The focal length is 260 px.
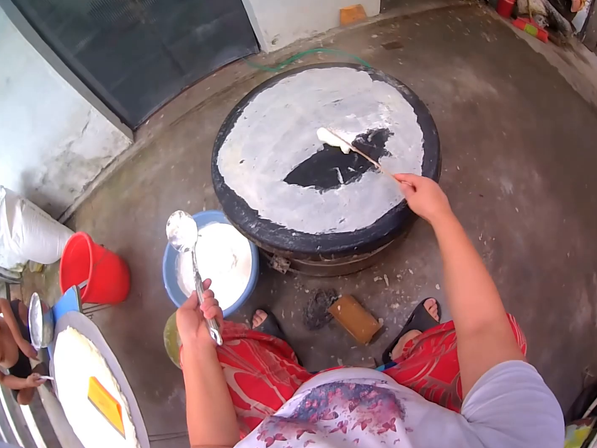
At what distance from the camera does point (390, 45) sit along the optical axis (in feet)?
3.515

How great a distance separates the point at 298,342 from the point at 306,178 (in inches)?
19.72

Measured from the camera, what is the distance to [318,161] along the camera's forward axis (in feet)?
1.916

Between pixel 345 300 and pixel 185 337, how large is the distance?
0.473m

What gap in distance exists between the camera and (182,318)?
0.372 m

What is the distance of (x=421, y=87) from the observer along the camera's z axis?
0.973 m

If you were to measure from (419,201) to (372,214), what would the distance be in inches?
4.90

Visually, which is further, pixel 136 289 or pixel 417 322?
pixel 136 289

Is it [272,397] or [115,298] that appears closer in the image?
[272,397]

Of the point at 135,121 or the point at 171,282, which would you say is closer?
the point at 171,282

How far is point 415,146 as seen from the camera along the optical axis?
0.558 metres

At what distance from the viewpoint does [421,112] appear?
582mm

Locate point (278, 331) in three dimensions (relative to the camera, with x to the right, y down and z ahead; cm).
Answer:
(-6.3, 33.2, 74.9)

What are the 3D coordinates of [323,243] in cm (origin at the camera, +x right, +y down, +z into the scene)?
(5.2, 4.0, 53.1)

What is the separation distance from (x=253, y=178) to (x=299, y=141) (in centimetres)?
14.5

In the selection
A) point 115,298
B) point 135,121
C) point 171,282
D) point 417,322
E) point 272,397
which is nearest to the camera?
point 272,397

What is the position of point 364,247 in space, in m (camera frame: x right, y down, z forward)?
(0.136, 0.050, 0.527)

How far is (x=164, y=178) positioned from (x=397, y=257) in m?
1.025

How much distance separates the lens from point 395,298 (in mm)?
736

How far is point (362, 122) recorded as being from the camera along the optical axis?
595mm

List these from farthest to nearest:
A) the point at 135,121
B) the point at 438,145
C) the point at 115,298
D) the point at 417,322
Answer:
1. the point at 135,121
2. the point at 115,298
3. the point at 417,322
4. the point at 438,145

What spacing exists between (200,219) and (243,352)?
1.750ft

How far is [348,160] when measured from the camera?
0.566 m
